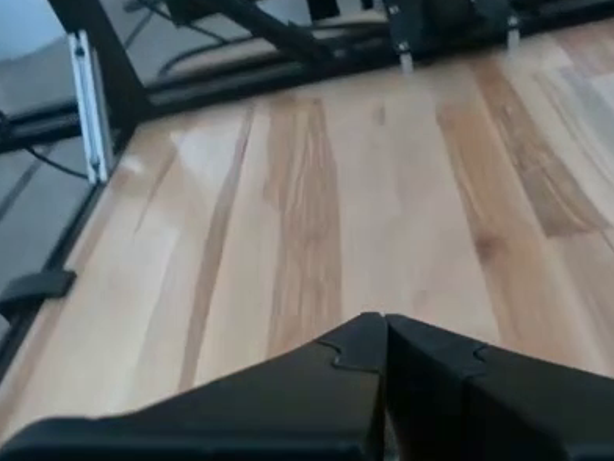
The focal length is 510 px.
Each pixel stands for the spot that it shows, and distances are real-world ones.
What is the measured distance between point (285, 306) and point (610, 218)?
0.689 feet

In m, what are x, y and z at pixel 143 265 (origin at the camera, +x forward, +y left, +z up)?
(0.397, 0.125, -0.027)

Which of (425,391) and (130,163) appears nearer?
(425,391)

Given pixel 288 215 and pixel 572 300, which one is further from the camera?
pixel 288 215

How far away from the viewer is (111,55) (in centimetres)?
54.8

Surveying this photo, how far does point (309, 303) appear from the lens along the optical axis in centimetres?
32.3

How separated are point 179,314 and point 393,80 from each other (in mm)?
315

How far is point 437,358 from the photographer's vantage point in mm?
73

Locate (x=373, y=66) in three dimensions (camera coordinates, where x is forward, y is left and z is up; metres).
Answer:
(0.538, -0.071, 0.172)

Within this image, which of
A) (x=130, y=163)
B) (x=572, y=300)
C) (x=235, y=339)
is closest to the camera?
(x=572, y=300)

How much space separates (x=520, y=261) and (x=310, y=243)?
5.56 inches

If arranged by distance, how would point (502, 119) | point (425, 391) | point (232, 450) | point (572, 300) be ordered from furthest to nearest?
point (502, 119) > point (572, 300) > point (425, 391) > point (232, 450)

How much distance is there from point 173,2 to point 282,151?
0.376 metres

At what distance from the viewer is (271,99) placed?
55.3 centimetres

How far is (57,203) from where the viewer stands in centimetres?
53.4

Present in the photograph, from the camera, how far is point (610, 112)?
382 mm

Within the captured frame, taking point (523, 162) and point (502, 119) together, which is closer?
point (523, 162)

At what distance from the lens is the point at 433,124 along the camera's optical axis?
435 mm

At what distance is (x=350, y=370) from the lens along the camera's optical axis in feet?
0.223

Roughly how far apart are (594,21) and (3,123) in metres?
0.671

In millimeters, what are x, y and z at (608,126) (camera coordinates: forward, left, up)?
(371, -227, 78)

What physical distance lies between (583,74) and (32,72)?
12.080 ft

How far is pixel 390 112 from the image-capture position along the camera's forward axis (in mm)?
469
